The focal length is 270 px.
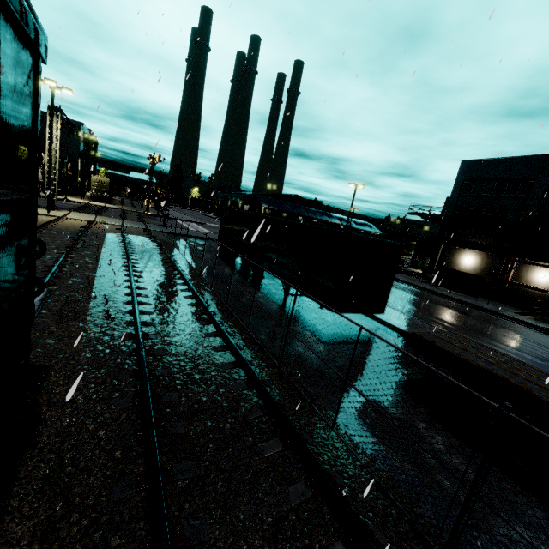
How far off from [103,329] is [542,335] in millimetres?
23498

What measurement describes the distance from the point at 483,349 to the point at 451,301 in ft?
57.9

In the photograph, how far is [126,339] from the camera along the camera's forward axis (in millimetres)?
6457

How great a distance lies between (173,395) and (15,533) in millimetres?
2390

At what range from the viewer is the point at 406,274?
3381 centimetres

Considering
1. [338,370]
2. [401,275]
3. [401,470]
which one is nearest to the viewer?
[401,470]

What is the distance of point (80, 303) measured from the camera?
8.02 metres

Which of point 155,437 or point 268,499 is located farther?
point 155,437

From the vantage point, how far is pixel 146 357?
232 inches

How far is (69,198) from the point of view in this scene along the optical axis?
41.7 m

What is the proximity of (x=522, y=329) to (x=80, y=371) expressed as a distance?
76.6 feet

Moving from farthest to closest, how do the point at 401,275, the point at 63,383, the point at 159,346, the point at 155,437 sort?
the point at 401,275 → the point at 159,346 → the point at 63,383 → the point at 155,437

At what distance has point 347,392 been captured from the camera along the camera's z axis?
22.5ft

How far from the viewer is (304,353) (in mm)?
8406

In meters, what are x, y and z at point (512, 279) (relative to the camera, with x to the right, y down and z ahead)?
(25.08, 0.50, 28.92)

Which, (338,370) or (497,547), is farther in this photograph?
(338,370)

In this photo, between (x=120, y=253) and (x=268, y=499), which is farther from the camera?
(x=120, y=253)

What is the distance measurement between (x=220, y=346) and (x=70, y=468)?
3.79 m

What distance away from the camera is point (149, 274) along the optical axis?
1189cm

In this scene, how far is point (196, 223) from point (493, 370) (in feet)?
154

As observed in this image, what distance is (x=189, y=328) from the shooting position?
7707 millimetres

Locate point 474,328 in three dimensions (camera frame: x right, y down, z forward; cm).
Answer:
(1133, 303, 1552)

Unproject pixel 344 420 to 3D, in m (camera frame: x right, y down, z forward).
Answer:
(1.39, 2.92, 5.48)
